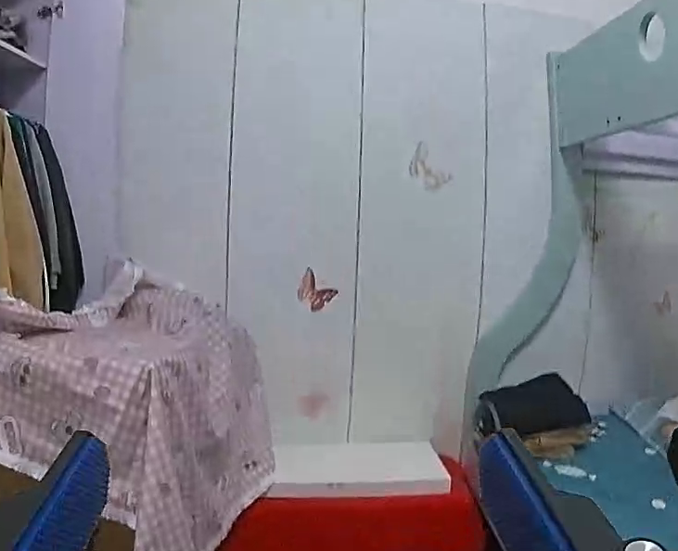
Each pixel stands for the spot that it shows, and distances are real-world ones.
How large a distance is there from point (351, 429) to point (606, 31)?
1465 millimetres

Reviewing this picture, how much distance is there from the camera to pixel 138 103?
5.706 feet

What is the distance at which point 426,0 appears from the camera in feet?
5.811

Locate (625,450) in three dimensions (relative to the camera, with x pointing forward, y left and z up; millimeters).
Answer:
(1574, -903, -536)

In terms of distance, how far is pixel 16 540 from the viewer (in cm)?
7.7

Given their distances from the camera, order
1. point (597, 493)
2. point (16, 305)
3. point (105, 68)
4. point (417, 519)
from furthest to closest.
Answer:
1. point (105, 68)
2. point (417, 519)
3. point (597, 493)
4. point (16, 305)

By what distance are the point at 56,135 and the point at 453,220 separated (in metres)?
1.309

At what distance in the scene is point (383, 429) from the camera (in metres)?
1.869

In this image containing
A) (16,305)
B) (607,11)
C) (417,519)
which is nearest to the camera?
(16,305)

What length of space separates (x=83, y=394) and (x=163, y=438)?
0.182m

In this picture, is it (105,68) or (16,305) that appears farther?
(105,68)

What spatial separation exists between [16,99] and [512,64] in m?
1.659

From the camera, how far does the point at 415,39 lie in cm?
177.7

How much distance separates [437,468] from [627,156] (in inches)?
48.23

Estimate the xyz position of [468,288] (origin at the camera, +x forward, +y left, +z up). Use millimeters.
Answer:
(1842, -424, -40)

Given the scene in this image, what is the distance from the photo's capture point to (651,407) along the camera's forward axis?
1729 mm

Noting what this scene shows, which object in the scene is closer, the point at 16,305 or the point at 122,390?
the point at 122,390

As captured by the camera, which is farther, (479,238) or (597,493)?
(479,238)

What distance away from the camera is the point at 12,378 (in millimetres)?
1027

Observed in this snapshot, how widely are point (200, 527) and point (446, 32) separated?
5.408 ft

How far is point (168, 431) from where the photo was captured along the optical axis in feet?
3.428

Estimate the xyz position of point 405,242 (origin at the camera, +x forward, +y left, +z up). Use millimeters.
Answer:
(1824, -214, 105)

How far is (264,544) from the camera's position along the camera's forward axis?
1.496 m
